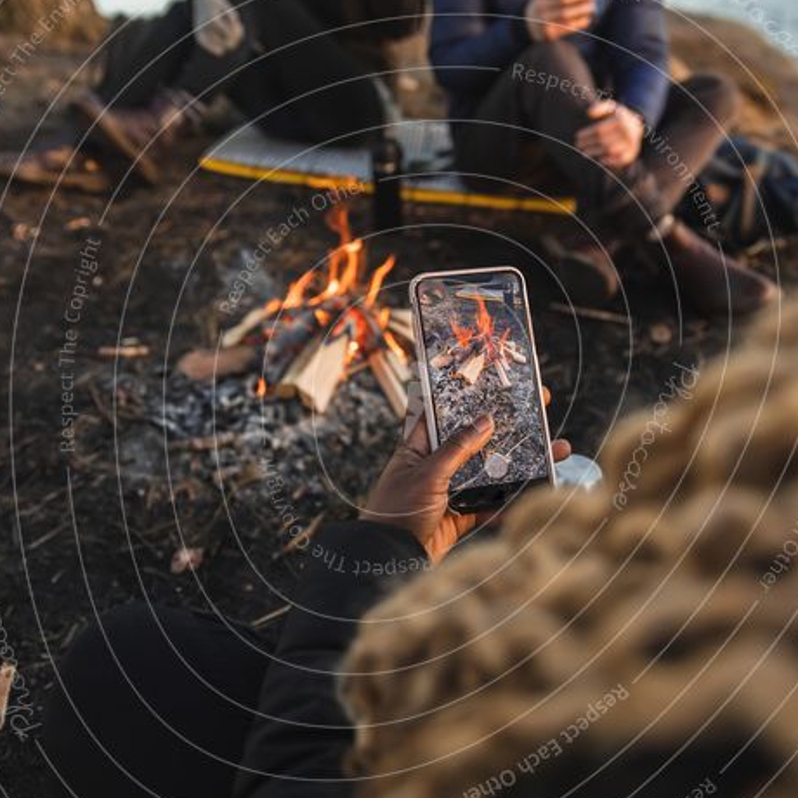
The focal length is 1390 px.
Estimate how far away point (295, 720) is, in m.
1.61
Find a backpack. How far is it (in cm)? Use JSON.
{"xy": [755, 198], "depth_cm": 300.0}
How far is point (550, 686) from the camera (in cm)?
137.5
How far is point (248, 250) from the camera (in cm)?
294.5
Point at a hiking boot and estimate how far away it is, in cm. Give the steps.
Position in the image: (137, 127)
Edges: (70, 106), (196, 124)
Apparent size = sqrt((196 - 70)^2 + (124 - 106)^2) = 127 px
Real size: about 28.7 cm
Distance = focal length * real size / apparent size = 1390 * 28.7 / 127 = 314.1 cm
